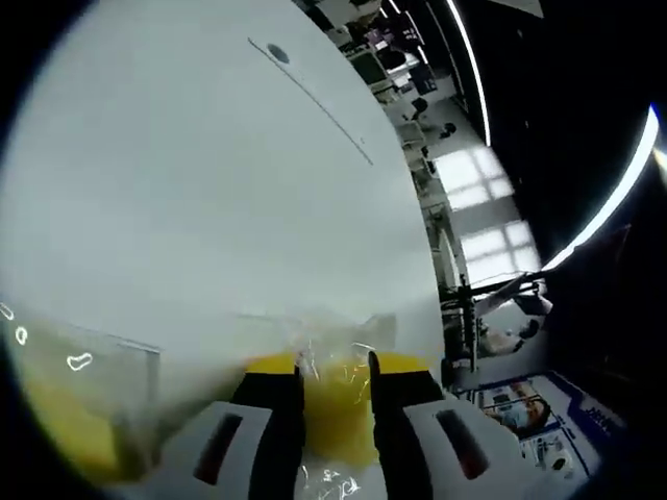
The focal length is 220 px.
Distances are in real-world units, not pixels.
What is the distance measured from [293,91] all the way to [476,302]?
797mm

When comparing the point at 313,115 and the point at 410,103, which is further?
the point at 410,103

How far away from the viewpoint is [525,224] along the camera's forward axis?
342.9 cm

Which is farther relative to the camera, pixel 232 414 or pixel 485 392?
pixel 485 392

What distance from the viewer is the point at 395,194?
460 mm

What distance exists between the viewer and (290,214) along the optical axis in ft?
0.508

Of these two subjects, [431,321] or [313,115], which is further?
[431,321]

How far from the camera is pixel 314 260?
165 mm

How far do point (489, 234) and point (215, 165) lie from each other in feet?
16.381

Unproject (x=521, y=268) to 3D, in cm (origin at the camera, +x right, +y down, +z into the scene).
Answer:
(378.9, 37.3, 335.0)

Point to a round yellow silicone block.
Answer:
[336,417]

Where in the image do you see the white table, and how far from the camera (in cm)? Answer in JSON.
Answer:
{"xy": [188, 207], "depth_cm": 8.9}

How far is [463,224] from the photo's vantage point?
4.189 metres

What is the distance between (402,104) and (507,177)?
3456 mm

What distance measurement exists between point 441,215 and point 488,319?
2.424m

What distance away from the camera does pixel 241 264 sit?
0.362 ft

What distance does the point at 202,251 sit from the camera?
92mm

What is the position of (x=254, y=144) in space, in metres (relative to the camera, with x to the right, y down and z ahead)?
(-0.059, -0.076, 0.137)

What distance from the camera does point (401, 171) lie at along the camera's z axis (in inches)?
24.93
